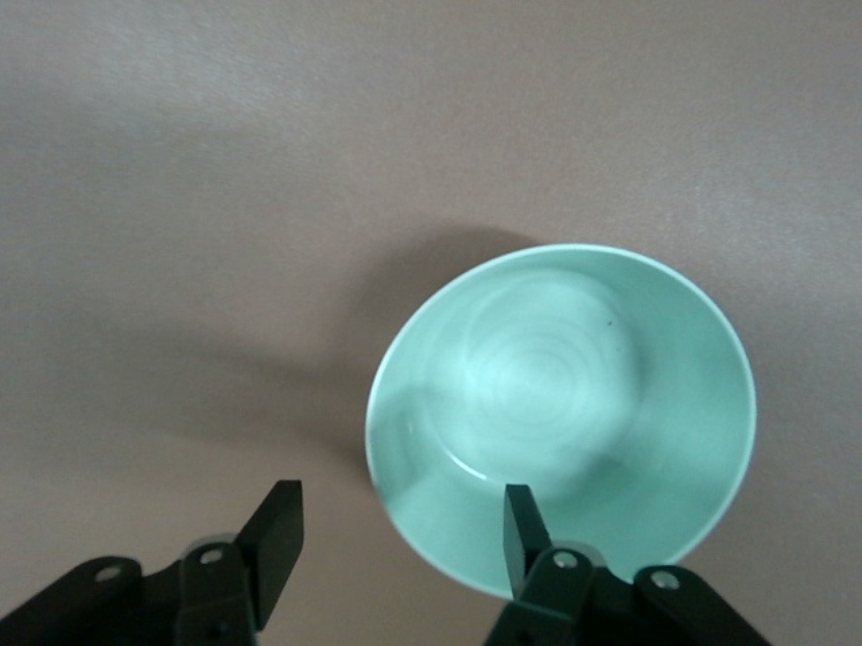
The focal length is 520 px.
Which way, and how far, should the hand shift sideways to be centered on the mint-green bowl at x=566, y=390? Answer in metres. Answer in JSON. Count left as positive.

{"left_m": -0.061}

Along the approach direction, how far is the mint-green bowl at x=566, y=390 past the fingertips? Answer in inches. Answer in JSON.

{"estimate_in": 1.7}

